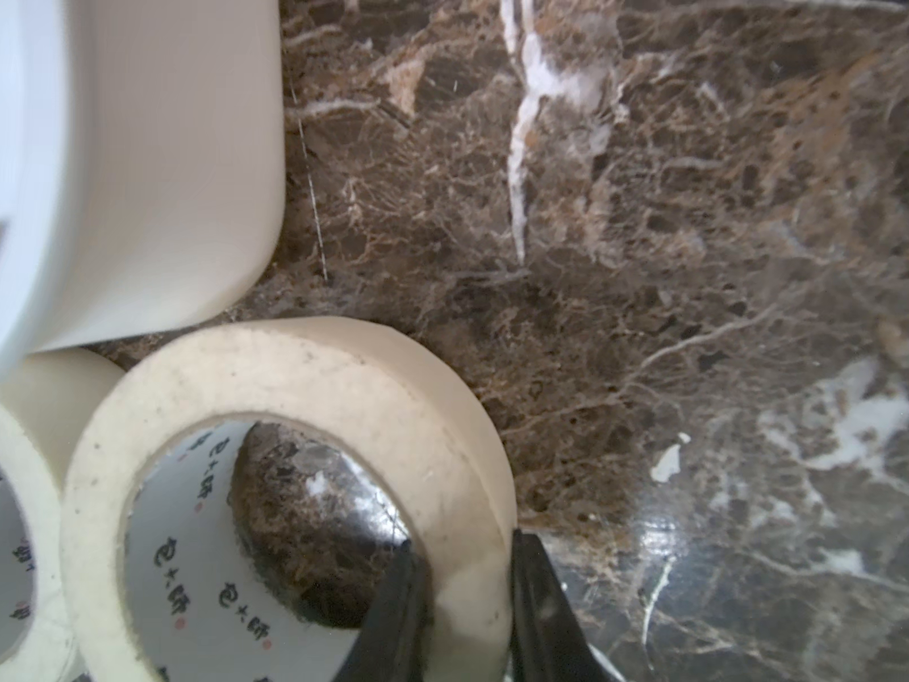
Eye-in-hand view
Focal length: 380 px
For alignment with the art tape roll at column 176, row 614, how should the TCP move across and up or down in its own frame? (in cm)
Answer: 8.0 cm to the left and 2.1 cm down, roughly.
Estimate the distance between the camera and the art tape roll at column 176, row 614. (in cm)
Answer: I'd estimate 10.4 cm.
